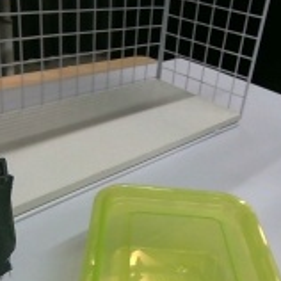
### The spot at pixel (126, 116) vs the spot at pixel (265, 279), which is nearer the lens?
the spot at pixel (265, 279)

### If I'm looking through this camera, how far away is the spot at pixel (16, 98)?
roughly 49.3 cm

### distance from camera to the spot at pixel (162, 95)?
roughly 54.8 cm

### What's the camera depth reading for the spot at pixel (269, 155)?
roughly 45.0 cm

